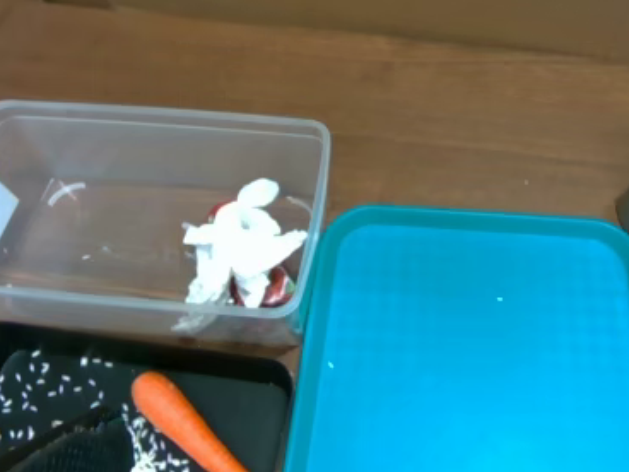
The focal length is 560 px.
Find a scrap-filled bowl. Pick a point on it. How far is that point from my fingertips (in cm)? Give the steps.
Where the fingertips would meet: at (390, 438), depth ≈ 9.5 cm
Scrap-filled bowl: at (74, 185), depth ≈ 56.3 cm
Ahead = object depth - fingertip depth = 56.3 - 9.5 = 46.8 cm
Right of the fingertips ≈ -32.8 cm
Down from the fingertips ≈ -9.1 cm
Straight-line distance = √(ahead² + right² + down²) = √(46.8² + (-32.8)² + (-9.1)²) = 57.9 cm
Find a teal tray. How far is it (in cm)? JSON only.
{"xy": [484, 411], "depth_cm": 45.3}
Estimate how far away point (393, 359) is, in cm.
47.5
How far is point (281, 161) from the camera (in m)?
0.512
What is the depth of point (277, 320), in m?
0.403
